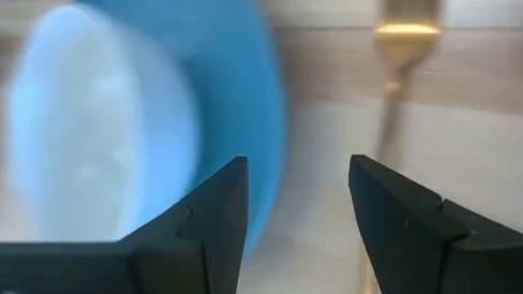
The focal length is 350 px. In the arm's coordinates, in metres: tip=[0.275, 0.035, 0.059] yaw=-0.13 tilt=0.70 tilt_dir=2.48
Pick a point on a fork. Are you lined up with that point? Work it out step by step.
Fork: at (402, 31)
Spot straight below the gripper: (380, 144)
Error right in the picture ≈ 0.010 m
Error up in the picture ≈ 0.055 m
Picture right, in the arm's axes = (cos(yaw), sin(yaw)) = (cos(-0.13), sin(-0.13)) = (0.992, -0.130)
Picture up, in the arm's axes = (-sin(yaw), cos(yaw)) = (0.130, 0.992)
Move = error right × picture right + error up × picture up = 0.010 × (0.992, -0.130) + 0.055 × (0.130, 0.992) = (0.017, 0.053) m
Goal = tip + move = (0.275, 0.035) + (0.017, 0.053) = (0.292, 0.088) m
Length of the move = √(0.017² + 0.053²) = 0.056 m
Lined up (within 0.02 m)? 0.056 ≥ 0.02, so no
